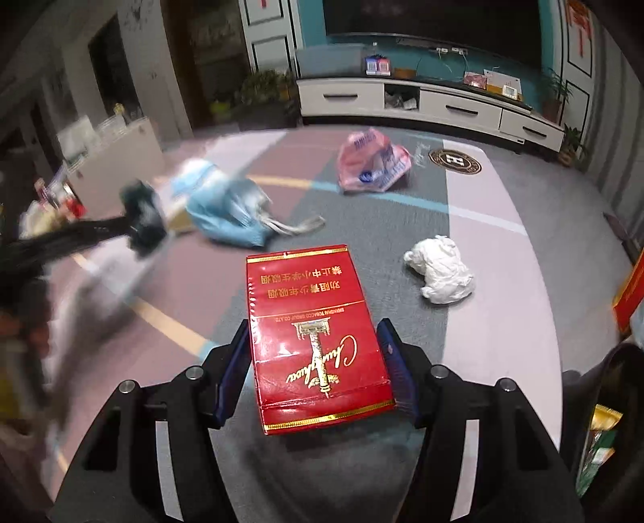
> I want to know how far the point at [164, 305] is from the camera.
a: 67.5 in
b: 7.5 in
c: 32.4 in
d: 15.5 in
b
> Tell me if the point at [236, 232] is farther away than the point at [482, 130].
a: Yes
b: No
b
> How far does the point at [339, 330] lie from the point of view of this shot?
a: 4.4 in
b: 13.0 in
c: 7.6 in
a
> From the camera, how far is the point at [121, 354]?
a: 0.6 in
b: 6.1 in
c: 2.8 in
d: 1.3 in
b
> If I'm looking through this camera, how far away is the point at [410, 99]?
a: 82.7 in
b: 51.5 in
b
